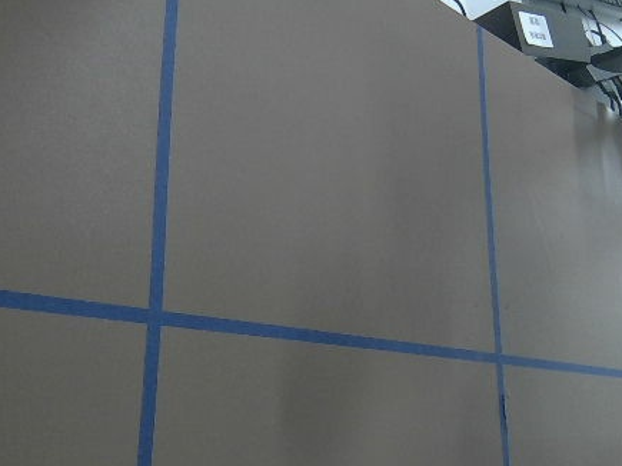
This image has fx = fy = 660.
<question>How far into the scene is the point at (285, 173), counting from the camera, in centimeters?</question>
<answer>54.4 cm from the camera.</answer>
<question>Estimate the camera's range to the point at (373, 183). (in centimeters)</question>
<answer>The point at (373, 183) sits about 61.3 cm away.</answer>
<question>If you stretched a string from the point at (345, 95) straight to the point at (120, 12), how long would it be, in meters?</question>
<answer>Best guess: 0.218 m.</answer>
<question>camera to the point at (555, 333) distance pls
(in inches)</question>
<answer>Close to 30.2 in.</answer>
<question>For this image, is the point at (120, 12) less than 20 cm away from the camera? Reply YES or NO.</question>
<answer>NO</answer>
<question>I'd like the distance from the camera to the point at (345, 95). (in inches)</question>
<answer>Looks like 24.1 in.</answer>
